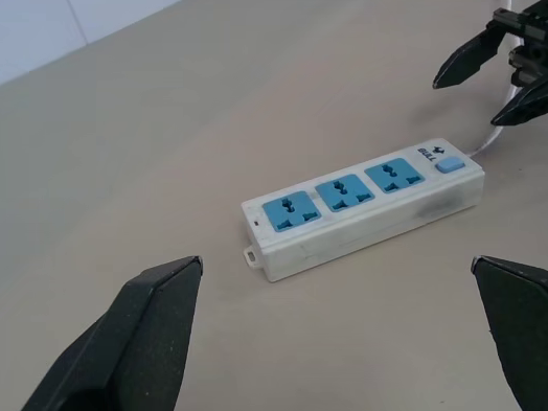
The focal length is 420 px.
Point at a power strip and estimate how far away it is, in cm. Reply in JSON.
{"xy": [304, 225], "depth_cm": 27.3}
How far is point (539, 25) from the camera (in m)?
0.30
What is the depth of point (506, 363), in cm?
8.9
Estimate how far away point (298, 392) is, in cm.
21.9
